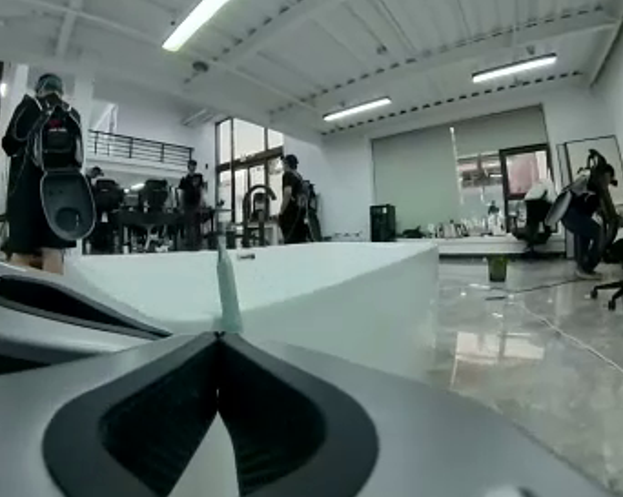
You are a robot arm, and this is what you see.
Would you say point x=299, y=315 or point x=474, y=101 is farther from the camera? That would be point x=474, y=101.
How far from the camera would you say point x=361, y=77 is (meters)? About 3.61 m from the camera.
So how far away from us is point x=427, y=31 in this picture (meters)? Depth: 2.61 m.
depth of point x=70, y=11
In meters, please. Depth: 1.19 m.
